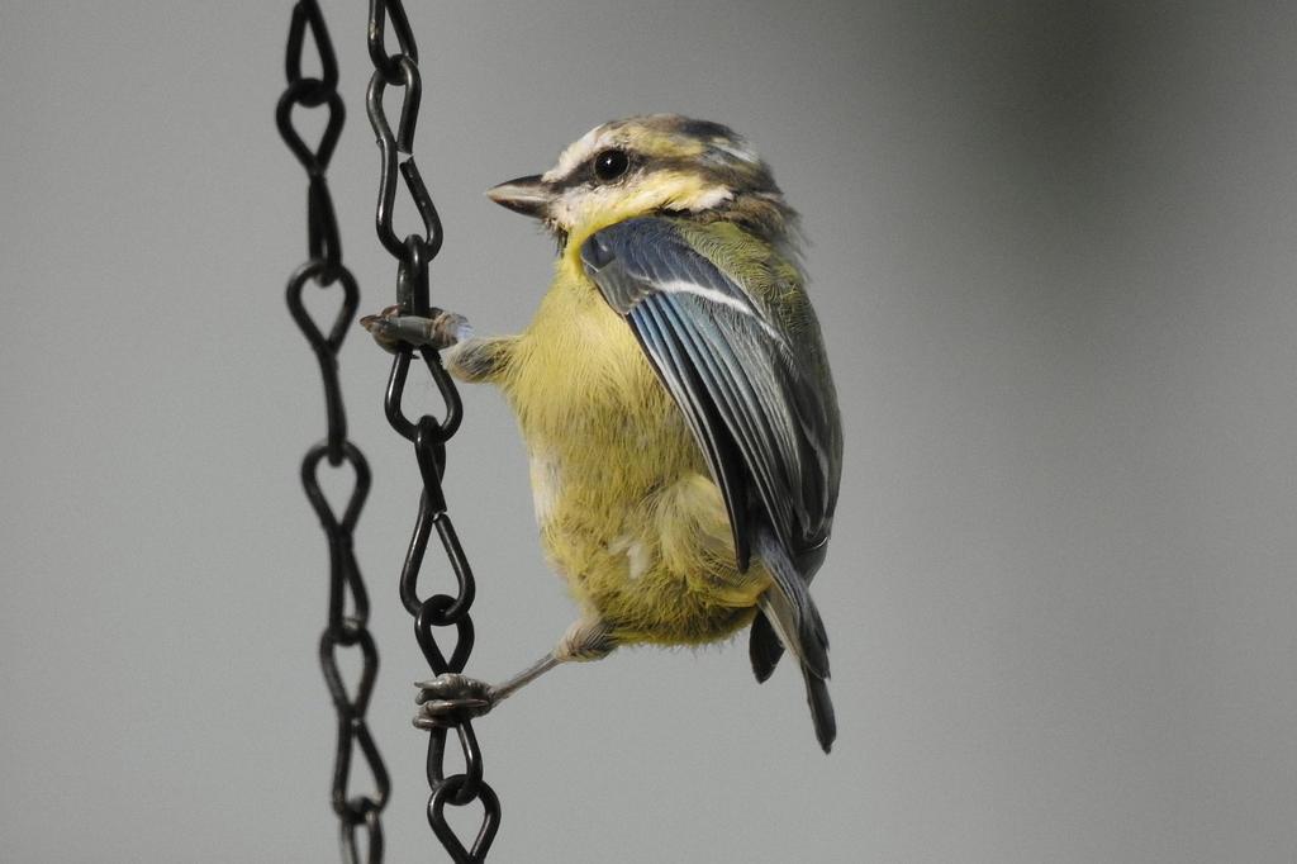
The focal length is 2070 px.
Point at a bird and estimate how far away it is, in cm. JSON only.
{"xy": [661, 406], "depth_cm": 28.3}
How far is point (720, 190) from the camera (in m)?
0.313
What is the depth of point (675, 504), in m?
0.284
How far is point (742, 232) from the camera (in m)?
0.310
